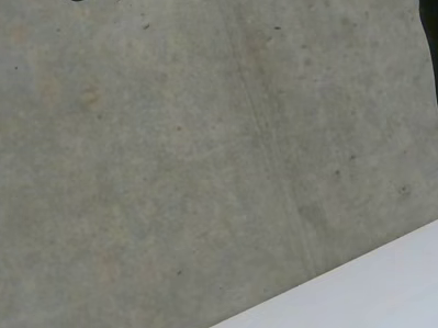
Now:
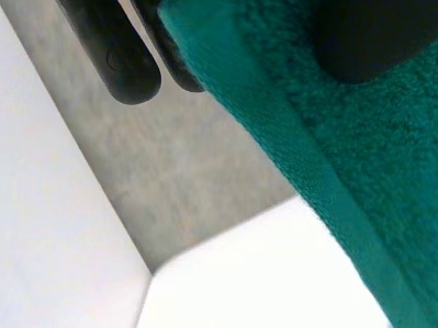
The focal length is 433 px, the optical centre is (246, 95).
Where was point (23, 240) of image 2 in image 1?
out of view
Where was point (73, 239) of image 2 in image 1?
out of view
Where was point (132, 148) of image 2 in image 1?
out of view
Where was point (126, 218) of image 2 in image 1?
out of view
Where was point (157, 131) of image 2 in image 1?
[4, 270]
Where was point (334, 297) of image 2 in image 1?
out of view
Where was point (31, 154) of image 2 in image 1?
out of view
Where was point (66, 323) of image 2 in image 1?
out of view
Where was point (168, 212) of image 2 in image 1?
out of view
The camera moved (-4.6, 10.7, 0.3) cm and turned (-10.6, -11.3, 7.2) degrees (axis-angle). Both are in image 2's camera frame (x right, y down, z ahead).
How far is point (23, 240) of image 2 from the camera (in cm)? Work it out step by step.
Match in image 1: out of view, so can't triangulate
Depth by eye: about 47.1 cm
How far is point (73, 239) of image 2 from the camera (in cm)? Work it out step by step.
Match in image 1: out of view, so can't triangulate
Depth by eye: about 55.8 cm
